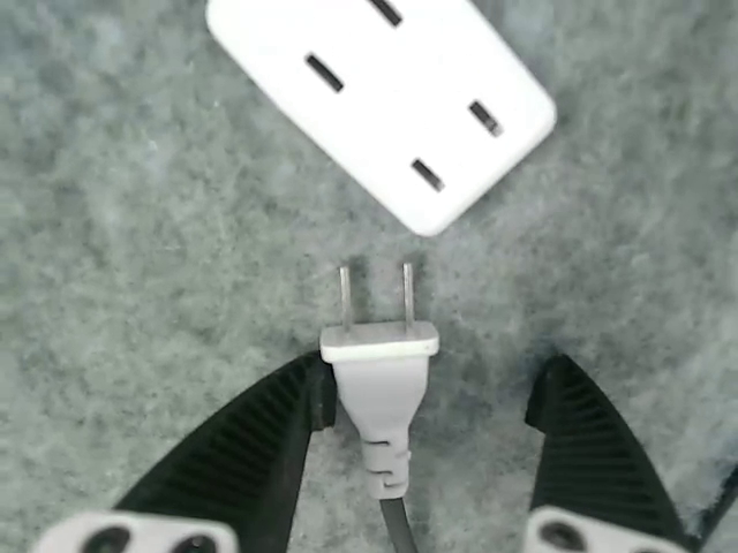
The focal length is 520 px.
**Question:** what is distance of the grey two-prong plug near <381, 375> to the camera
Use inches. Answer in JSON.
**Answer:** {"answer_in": 4.3}

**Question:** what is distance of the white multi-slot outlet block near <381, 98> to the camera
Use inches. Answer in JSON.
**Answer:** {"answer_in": 3.1}

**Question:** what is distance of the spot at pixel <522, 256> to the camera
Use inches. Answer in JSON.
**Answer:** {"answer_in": 4.3}

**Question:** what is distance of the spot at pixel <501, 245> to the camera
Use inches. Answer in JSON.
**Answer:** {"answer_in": 4.2}

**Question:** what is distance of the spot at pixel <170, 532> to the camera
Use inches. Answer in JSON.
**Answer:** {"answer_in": 2.8}

